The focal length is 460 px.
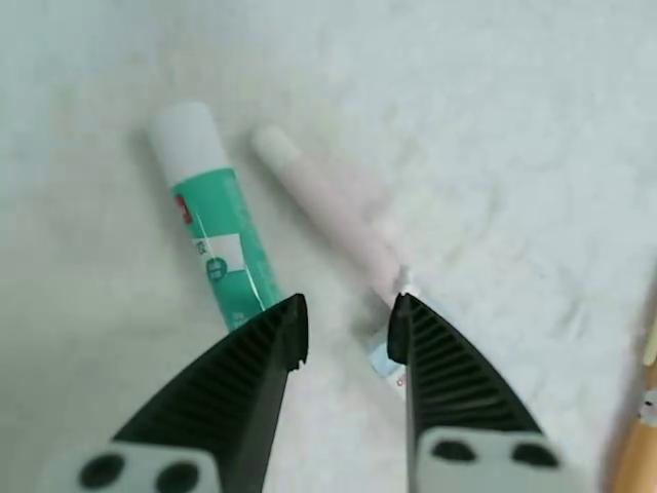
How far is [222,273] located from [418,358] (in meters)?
0.074

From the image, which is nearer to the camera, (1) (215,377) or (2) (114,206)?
(1) (215,377)

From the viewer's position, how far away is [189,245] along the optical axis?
6.59 inches

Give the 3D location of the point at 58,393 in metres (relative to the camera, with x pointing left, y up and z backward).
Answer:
(0.094, -0.055, -0.166)

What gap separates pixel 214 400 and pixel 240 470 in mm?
16

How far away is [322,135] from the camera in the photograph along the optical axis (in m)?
0.169

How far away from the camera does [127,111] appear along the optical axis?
0.166 meters

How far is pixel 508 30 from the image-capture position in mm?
172

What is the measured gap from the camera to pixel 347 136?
16.9cm

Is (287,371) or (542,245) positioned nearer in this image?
(287,371)

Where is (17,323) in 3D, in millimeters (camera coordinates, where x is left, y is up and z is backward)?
(108, -30, -165)

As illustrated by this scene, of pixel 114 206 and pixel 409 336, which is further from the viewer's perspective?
pixel 114 206

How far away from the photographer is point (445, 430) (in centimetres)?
7.9

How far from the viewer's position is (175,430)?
0.274 ft

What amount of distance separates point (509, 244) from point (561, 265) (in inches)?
0.83

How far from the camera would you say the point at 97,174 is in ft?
0.542

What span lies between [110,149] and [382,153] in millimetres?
97

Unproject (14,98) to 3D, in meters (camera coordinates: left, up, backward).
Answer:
(0.108, 0.050, -0.164)

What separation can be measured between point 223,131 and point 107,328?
0.081 metres

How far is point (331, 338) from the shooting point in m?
0.169

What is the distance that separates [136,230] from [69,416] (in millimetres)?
70
